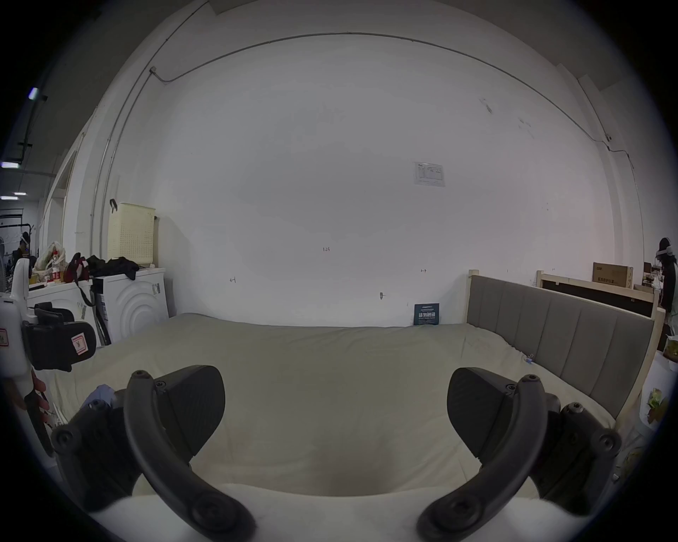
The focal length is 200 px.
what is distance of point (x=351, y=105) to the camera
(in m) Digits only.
1.111
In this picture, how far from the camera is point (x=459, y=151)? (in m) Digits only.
1.113
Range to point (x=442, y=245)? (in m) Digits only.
1.176
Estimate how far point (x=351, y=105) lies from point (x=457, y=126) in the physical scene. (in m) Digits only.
0.817
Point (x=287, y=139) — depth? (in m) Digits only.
1.147
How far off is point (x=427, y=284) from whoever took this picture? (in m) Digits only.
1.199
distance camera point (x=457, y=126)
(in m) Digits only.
1.090
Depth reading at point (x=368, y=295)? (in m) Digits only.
1.214
